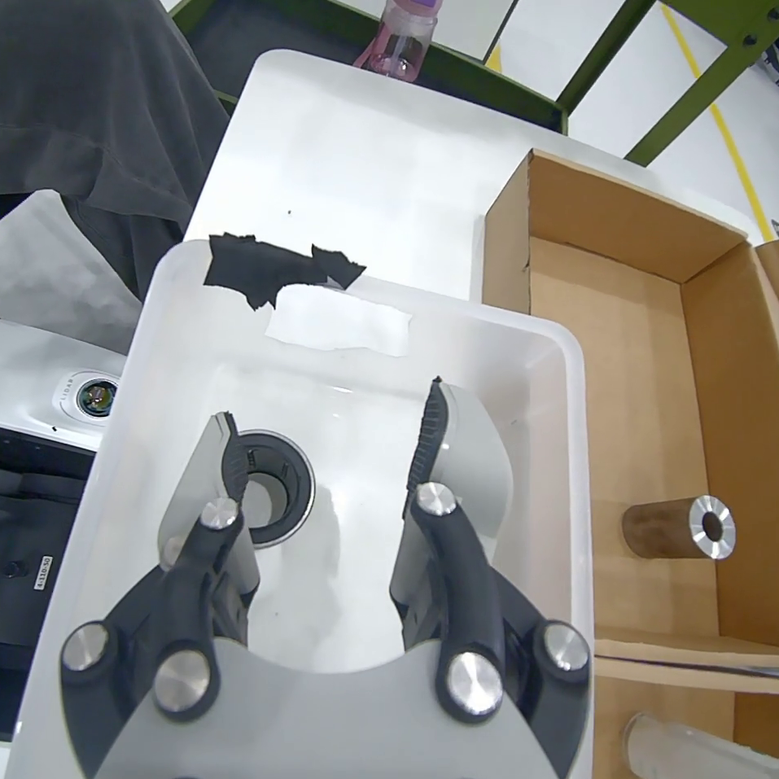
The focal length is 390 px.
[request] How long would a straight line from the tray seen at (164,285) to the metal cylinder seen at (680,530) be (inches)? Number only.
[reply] 12.5
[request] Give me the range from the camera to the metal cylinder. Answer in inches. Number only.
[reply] 9.1
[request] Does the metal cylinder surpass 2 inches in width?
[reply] no
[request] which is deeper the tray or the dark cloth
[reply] dark cloth
